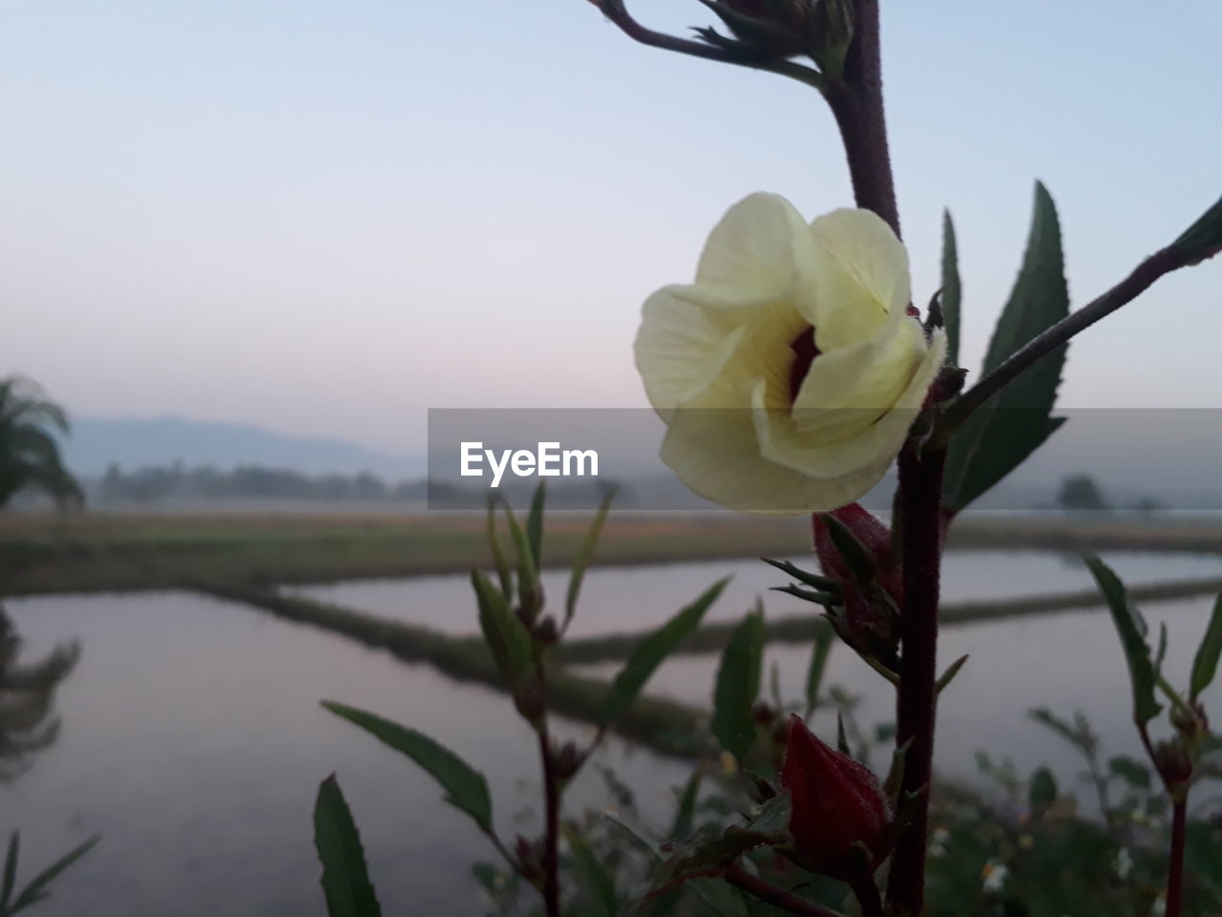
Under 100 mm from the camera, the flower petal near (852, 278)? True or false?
False
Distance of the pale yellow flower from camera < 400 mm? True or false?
True
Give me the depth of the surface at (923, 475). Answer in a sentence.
That's 255 mm.
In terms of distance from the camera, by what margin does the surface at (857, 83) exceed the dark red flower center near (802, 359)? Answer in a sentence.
The surface at (857, 83) is farther by 38 mm.
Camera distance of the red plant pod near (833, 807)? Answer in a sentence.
Its depth is about 259 mm.
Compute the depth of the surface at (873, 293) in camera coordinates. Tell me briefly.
237 mm or so.
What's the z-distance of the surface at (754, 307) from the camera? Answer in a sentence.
Its depth is about 234 mm.
